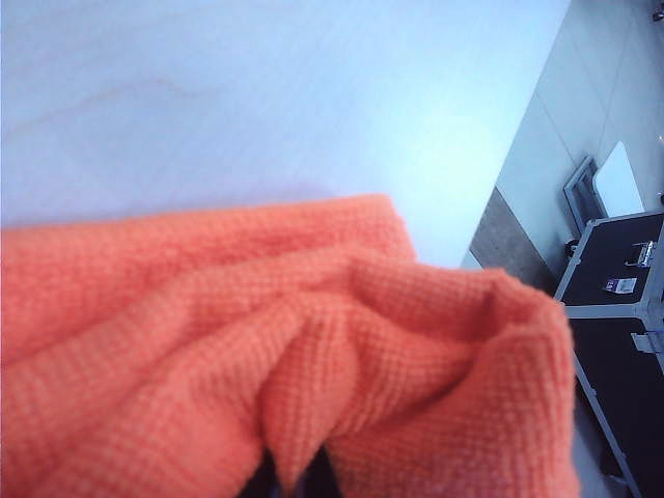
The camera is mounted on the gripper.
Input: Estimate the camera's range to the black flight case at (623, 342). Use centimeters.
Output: Its depth is about 156.1 centimeters.
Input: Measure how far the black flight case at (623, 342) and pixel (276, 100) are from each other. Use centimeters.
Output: I get 175.9 centimeters.
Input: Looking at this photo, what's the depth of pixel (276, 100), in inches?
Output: Roughly 4.7 inches.
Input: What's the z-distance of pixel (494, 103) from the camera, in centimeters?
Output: It's about 19.5 centimeters away.
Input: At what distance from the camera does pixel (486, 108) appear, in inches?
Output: Depth: 7.5 inches.
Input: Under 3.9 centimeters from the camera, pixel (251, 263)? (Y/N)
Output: N
